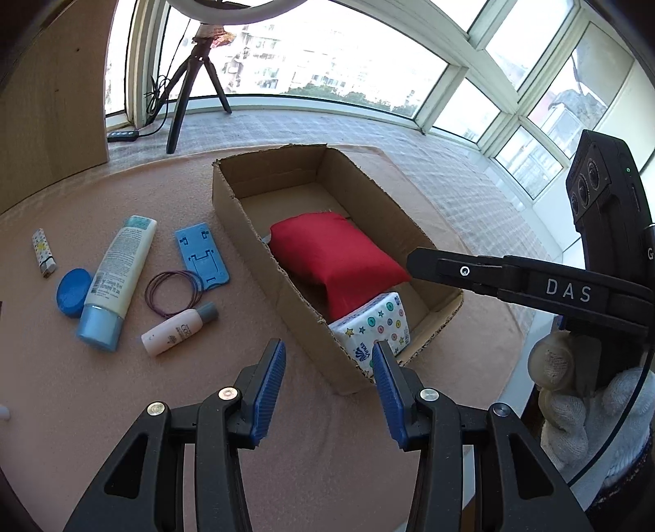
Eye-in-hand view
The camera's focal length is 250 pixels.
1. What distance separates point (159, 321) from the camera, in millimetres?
184 mm, roughly.
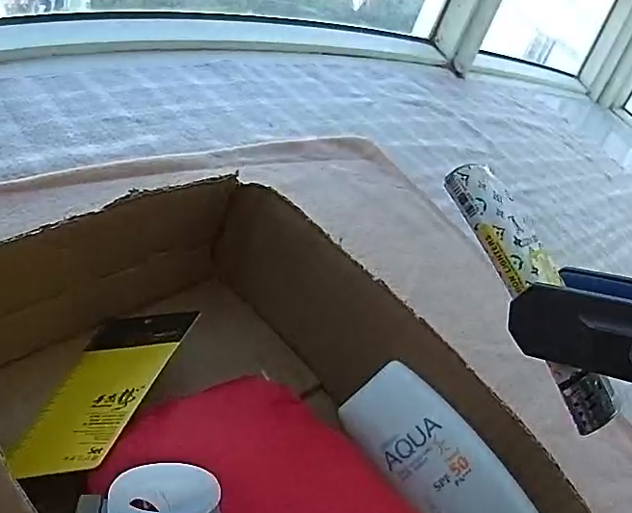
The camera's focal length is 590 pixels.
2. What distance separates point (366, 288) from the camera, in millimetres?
260 mm, roughly.
